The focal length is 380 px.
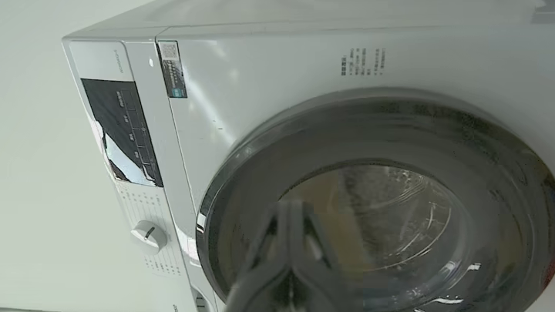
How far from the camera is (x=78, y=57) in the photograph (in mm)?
482

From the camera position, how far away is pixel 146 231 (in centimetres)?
58.2

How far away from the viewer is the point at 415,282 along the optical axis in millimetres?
611

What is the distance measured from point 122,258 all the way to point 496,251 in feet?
4.350

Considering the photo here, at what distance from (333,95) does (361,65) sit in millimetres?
42

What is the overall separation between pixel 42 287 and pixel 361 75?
169.1 centimetres

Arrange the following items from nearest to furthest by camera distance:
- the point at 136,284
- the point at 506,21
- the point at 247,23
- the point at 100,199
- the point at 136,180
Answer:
1. the point at 506,21
2. the point at 247,23
3. the point at 136,180
4. the point at 100,199
5. the point at 136,284

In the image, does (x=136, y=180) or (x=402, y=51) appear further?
(x=136, y=180)

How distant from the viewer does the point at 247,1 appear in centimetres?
62.8

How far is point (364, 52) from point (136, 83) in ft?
0.894

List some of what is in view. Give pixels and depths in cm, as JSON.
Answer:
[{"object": "door", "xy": [489, 172], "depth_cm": 42.1}]

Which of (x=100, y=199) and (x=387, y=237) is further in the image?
(x=100, y=199)

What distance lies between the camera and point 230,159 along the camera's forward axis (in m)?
0.453

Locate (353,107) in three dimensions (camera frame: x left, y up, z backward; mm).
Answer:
(-78, 50, -399)

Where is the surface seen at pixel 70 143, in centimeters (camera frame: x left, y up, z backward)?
(63.6, 3.7, -118.4)

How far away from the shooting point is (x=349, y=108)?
0.400 metres

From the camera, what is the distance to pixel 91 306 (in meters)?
1.589

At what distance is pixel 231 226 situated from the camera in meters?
0.509
